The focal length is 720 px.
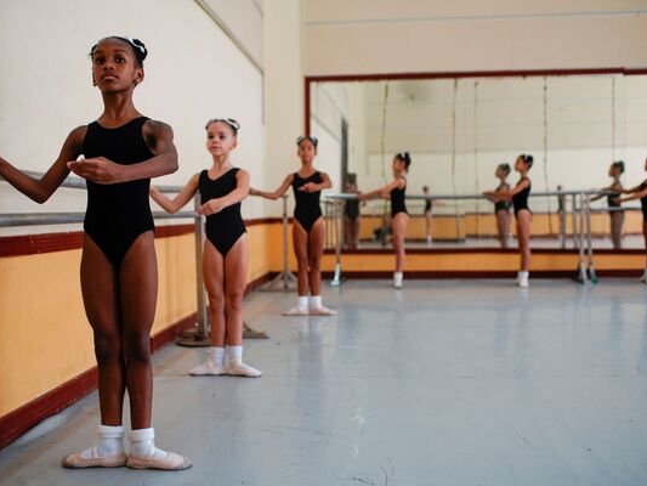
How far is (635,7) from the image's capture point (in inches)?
346

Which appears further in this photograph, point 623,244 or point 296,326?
point 623,244

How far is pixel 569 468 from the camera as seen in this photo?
2.24 meters

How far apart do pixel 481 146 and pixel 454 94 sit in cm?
94

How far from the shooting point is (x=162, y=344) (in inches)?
170

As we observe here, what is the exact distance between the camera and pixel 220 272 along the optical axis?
11.5ft

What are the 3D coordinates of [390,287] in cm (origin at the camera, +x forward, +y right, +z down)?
(776, 72, 48)

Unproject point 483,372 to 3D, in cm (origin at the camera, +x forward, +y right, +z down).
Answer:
(358, 80, 64)

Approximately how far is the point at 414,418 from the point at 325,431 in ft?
1.24

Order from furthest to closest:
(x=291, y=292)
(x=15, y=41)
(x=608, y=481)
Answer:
(x=291, y=292) > (x=15, y=41) > (x=608, y=481)

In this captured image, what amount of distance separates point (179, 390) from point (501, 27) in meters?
7.07

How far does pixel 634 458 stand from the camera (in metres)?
2.32

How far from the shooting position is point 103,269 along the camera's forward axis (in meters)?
2.19

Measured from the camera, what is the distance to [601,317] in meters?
5.36

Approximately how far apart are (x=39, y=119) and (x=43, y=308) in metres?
0.74

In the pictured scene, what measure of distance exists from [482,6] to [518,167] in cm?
239

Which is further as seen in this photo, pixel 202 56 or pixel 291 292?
pixel 291 292

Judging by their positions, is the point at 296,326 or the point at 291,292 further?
the point at 291,292

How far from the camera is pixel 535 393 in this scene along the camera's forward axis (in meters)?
3.17

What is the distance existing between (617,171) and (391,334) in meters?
5.44

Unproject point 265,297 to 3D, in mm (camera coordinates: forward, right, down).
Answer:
(6837, -554, 514)

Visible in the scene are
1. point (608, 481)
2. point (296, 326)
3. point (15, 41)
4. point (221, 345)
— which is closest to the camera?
point (608, 481)

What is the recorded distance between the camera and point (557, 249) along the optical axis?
872 centimetres
